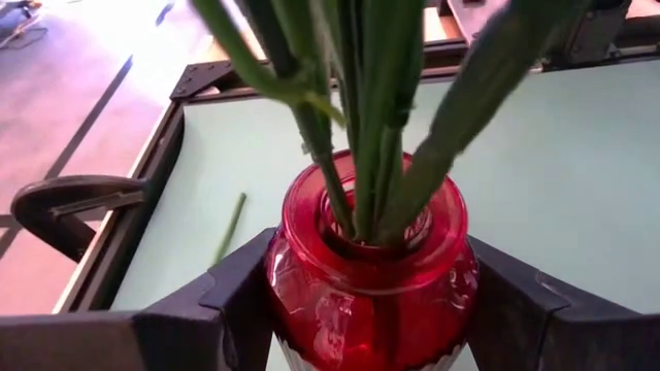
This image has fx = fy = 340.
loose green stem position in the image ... x=229, y=229
